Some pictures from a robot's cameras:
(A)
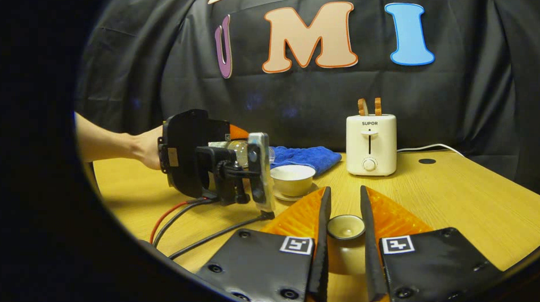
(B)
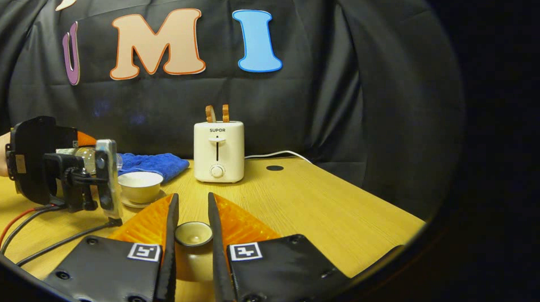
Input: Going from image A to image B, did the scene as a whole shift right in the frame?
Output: no
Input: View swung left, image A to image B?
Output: no
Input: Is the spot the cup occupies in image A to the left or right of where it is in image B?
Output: right
